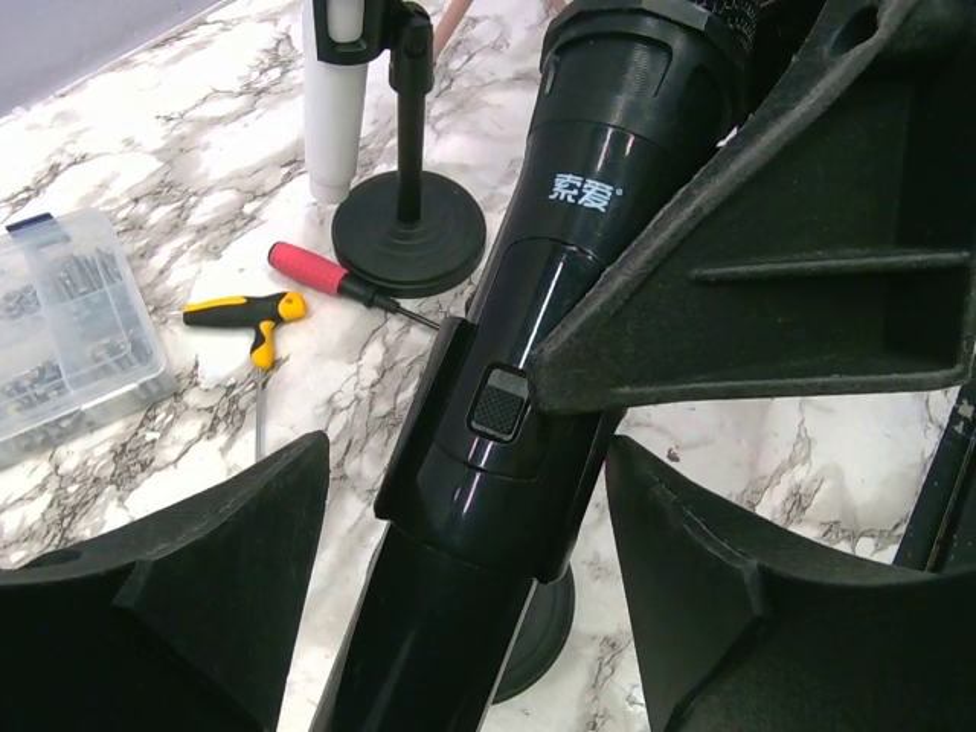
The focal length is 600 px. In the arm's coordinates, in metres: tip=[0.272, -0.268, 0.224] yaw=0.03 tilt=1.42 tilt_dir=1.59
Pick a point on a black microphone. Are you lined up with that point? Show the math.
Black microphone: at (490, 481)
Where the gripper would land if lowered vertically: (465, 449)
Offset right in the picture ≈ 0.004 m
Offset up in the picture ≈ -0.017 m
Picture right, in the arm's axes = (cos(yaw), sin(yaw)) = (cos(0.03), sin(0.03)) = (1.000, 0.030)
Picture up, in the arm's axes = (-sin(yaw), cos(yaw)) = (-0.030, 1.000)
Move = offset right · picture right + offset up · picture up = 0.004 · (1.000, 0.030) + (-0.017) · (-0.030, 1.000) = (0.005, -0.017) m
New position = tip + move = (0.272, -0.268) + (0.005, -0.017) = (0.277, -0.285) m
Length of the move = √(0.005² + (-0.017)²) = 0.018 m
Lined up (within 0.02 m)? 0.018 < 0.02, so yes
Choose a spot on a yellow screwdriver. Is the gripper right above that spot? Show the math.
Yellow screwdriver: at (255, 313)
Where the gripper would land if lowered vertically: (465, 449)
Offset right in the picture ≈ -0.135 m
Offset up in the picture ≈ 0.174 m
Picture right, in the arm's axes = (cos(yaw), sin(yaw)) = (cos(0.03), sin(0.03)) = (1.000, 0.030)
Picture up, in the arm's axes = (-sin(yaw), cos(yaw)) = (-0.030, 1.000)
Move = offset right · picture right + offset up · picture up = -0.135 · (1.000, 0.030) + 0.174 · (-0.030, 1.000) = (-0.140, 0.170) m
New position = tip + move = (0.272, -0.268) + (-0.140, 0.170) = (0.132, -0.098) m
Length of the move = √((-0.140)² + 0.170²) = 0.220 m
Lined up (within 0.02 m)? 0.220 ≥ 0.02, so no
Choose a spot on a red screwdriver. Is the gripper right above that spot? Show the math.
Red screwdriver: at (296, 263)
Where the gripper would land if lowered vertically: (465, 449)
Offset right in the picture ≈ -0.114 m
Offset up in the picture ≈ 0.213 m
Picture right, in the arm's axes = (cos(yaw), sin(yaw)) = (cos(0.03), sin(0.03)) = (1.000, 0.030)
Picture up, in the arm's axes = (-sin(yaw), cos(yaw)) = (-0.030, 1.000)
Move = offset right · picture right + offset up · picture up = -0.114 · (1.000, 0.030) + 0.213 · (-0.030, 1.000) = (-0.120, 0.210) m
New position = tip + move = (0.272, -0.268) + (-0.120, 0.210) = (0.152, -0.058) m
Length of the move = √((-0.120)² + 0.210²) = 0.242 m
Lined up (within 0.02 m)? 0.242 ≥ 0.02, so no
